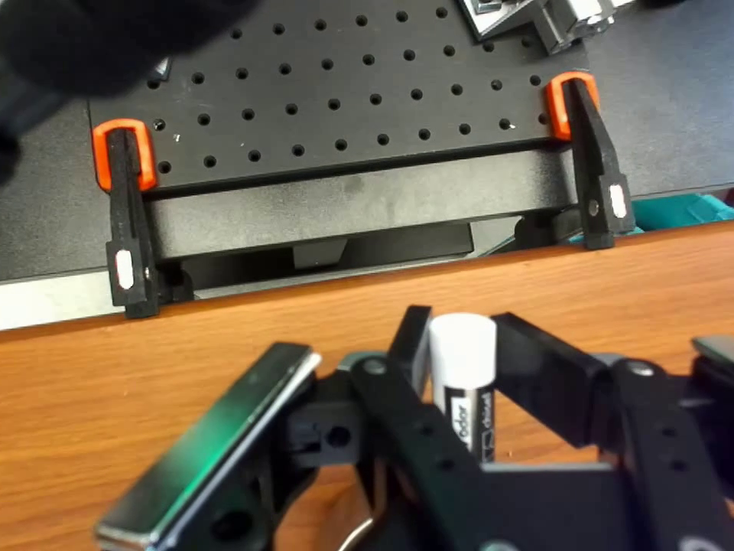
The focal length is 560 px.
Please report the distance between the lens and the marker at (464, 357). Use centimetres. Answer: 14.8 cm
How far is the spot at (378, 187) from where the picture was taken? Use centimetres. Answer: 34.0 cm
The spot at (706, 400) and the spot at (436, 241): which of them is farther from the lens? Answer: The spot at (436, 241)
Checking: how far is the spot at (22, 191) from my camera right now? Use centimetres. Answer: 31.9 cm
